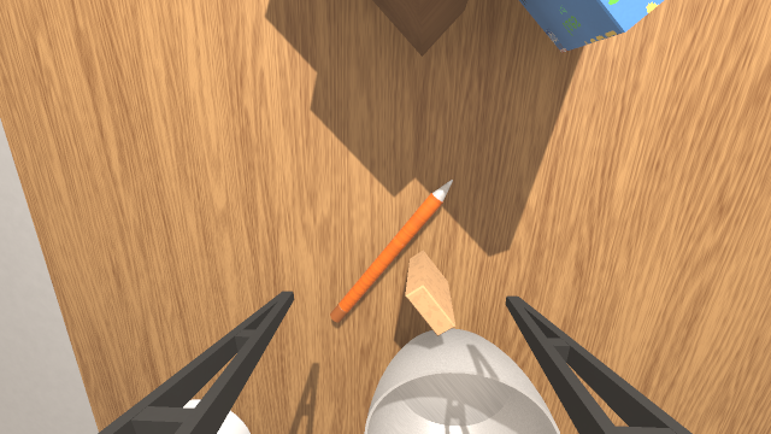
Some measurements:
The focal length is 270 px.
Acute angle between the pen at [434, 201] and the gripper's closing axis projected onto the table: 52 deg
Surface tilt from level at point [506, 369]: 84 deg
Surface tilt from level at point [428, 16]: 90 deg
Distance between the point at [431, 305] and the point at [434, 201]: 63 millimetres
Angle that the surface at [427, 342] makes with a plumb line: 16 deg
